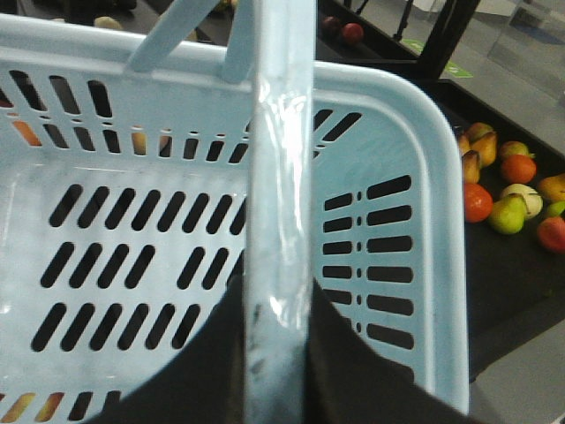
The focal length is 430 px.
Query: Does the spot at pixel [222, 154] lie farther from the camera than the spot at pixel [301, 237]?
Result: Yes
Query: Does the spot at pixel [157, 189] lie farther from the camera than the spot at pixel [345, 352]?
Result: Yes
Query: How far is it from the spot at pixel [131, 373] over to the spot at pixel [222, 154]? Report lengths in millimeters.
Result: 159 millimeters
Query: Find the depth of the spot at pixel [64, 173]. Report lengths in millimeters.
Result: 309 millimeters
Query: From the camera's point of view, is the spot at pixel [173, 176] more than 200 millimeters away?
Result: Yes
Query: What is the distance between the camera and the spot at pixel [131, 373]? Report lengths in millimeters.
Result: 296 millimeters
